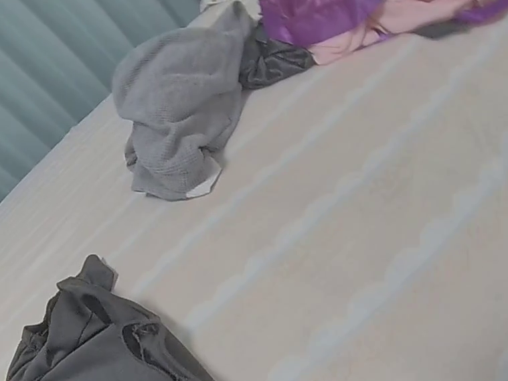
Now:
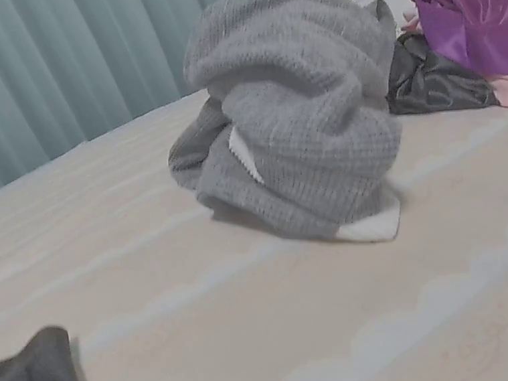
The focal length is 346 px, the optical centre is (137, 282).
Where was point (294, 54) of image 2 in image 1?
[153, 114]
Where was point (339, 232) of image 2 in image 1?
[186, 195]
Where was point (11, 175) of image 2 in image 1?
[20, 169]
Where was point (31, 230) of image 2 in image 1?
[57, 219]
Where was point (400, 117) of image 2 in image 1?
[251, 94]
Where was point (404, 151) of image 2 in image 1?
[238, 130]
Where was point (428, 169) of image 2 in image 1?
[244, 140]
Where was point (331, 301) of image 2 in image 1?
[179, 227]
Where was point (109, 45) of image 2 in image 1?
[67, 33]
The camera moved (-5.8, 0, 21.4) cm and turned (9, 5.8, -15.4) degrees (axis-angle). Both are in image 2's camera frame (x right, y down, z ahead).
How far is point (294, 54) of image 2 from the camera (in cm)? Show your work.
Same point in image 1: (153, 114)
Lens distortion: too large to triangulate
Estimated depth ≈ 14.2 cm
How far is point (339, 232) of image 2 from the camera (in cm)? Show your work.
Same point in image 1: (186, 195)
Lens distortion: too large to triangulate
Estimated depth ≈ 13.4 cm
